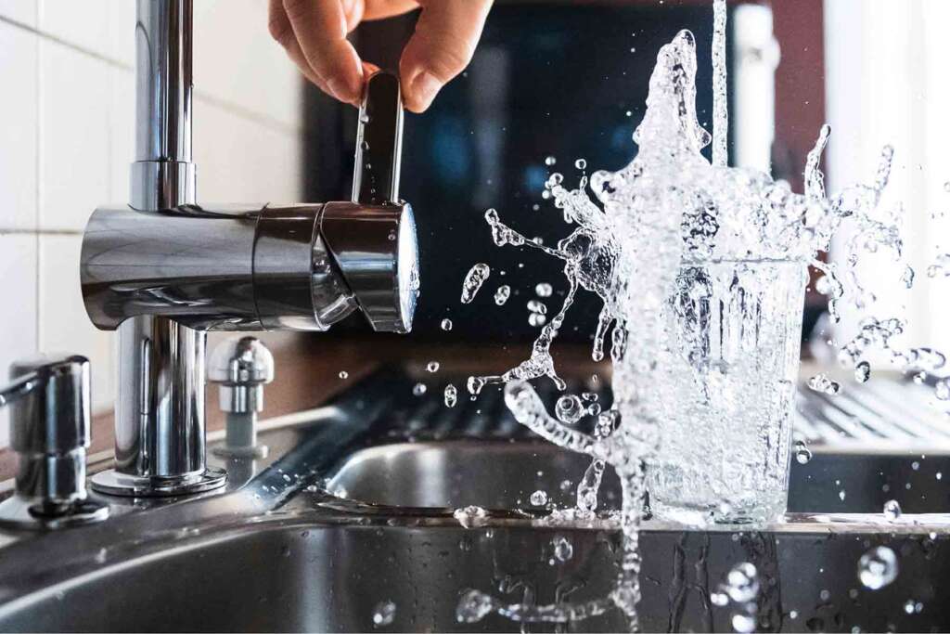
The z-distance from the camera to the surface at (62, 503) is 61.7 cm.
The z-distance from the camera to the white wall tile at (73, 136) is 81.8 cm.
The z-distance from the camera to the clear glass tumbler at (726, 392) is 67.3 cm.
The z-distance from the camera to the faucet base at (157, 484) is 65.4 cm.
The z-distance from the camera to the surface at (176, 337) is 65.1 cm.
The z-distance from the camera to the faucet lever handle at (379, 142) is 67.2 cm.
